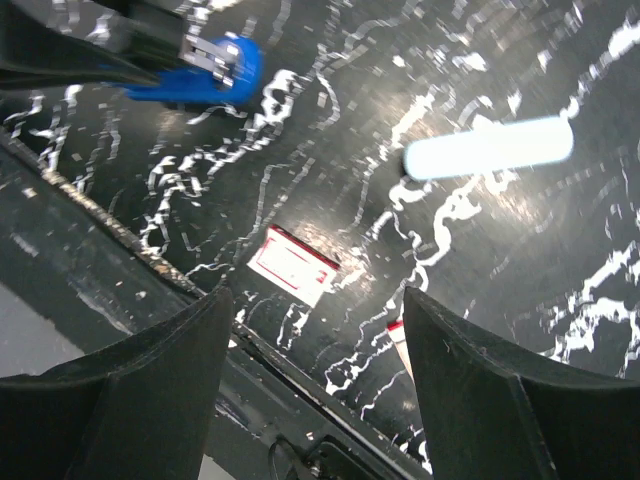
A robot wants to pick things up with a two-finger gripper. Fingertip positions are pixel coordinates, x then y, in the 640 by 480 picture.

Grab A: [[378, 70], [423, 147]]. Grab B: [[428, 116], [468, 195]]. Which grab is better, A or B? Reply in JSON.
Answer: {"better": "B", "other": "finger_hits_object"}

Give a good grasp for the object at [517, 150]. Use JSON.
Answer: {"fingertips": [[472, 117], [479, 187]]}

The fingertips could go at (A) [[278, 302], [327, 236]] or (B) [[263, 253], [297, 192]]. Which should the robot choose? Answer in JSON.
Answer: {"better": "A", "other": "finger_hits_object"}

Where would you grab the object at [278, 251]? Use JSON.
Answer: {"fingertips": [[277, 293], [312, 235]]}

